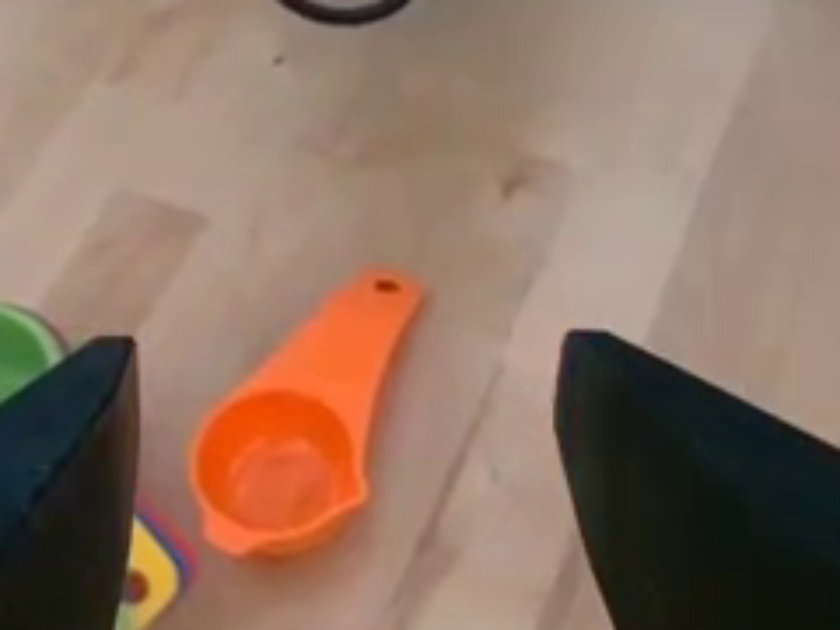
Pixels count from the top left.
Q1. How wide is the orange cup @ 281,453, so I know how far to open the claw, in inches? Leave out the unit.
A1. 2.1

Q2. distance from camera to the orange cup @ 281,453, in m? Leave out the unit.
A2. 0.424

